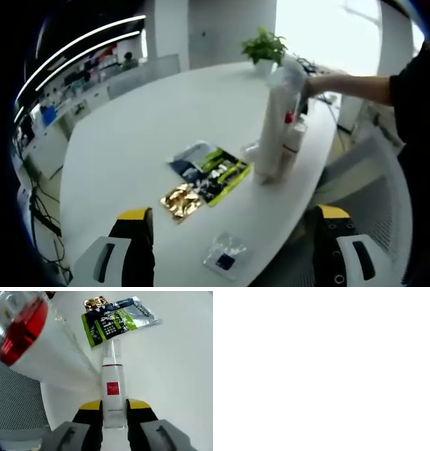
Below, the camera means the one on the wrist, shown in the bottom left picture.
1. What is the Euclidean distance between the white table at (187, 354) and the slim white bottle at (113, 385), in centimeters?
distance from the white table at (187, 354) to the slim white bottle at (113, 385) is roughly 14.7 cm
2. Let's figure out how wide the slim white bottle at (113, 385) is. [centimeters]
The slim white bottle at (113, 385) measures 2.8 cm across.
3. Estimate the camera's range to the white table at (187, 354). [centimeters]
The camera sees the white table at (187, 354) at a depth of 13.8 cm.
